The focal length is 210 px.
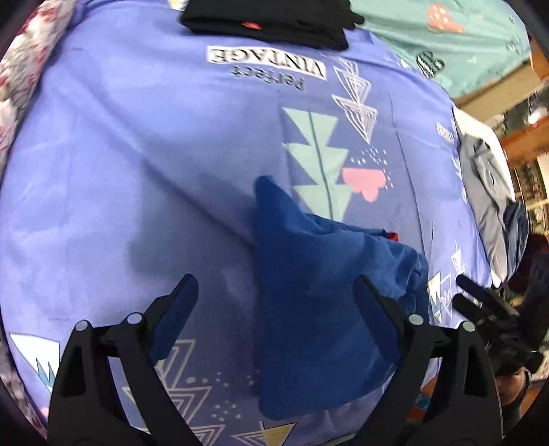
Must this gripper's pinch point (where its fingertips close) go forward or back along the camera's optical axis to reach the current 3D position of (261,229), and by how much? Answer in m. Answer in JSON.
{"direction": "forward", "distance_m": 0.056}

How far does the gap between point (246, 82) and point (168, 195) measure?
16.1 centimetres

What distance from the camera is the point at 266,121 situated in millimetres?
224

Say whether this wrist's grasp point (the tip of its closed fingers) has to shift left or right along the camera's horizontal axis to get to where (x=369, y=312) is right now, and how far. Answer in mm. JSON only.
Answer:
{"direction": "right", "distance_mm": 48}

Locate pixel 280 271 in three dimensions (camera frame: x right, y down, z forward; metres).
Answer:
(0.006, 0.042, 0.173)

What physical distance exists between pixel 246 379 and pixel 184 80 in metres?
0.33

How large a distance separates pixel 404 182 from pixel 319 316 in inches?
11.47

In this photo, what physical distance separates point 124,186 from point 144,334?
5.94 inches

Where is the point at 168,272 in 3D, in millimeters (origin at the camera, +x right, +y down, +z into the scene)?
(-92, 45, 166)

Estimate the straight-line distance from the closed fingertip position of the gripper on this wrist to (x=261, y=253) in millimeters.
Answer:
58

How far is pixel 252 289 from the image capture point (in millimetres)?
192

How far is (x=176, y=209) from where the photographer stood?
179 millimetres

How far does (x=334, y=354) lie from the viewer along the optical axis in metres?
0.15

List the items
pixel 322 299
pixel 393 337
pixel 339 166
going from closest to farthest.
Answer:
pixel 393 337 → pixel 322 299 → pixel 339 166

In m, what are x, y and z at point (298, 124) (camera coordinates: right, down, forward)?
(0.030, -0.119, 0.241)

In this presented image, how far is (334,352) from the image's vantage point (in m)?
0.15

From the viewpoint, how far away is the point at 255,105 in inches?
8.65

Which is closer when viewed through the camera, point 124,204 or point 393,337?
point 393,337

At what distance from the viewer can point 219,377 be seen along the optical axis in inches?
6.32

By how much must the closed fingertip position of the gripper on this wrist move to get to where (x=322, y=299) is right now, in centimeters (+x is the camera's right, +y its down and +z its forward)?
(3.9, 2.8, 2.8)

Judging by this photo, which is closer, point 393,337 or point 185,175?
point 393,337

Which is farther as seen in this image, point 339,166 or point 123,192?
point 339,166

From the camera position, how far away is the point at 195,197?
0.19m

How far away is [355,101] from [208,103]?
0.23m

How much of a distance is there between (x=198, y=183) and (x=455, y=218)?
597 mm

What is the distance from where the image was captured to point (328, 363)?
0.493 ft

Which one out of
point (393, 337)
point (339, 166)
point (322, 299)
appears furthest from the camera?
point (339, 166)
